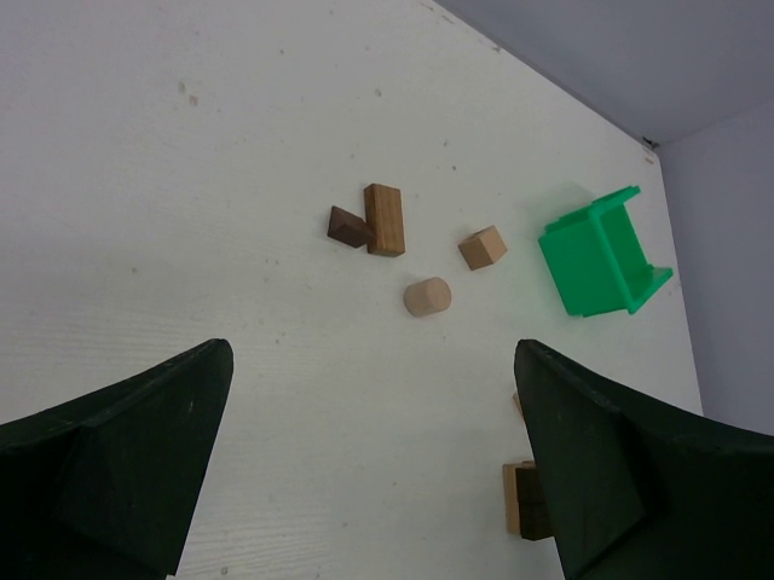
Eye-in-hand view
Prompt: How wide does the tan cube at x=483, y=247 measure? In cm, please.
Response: 4.1 centimetres

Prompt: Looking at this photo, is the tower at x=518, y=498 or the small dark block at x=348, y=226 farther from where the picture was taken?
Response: the tower

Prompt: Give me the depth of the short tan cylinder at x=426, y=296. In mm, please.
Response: 391 millimetres

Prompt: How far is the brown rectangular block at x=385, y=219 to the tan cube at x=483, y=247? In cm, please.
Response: 10.7 centimetres

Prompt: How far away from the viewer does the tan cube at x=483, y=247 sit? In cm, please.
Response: 44.8 centimetres

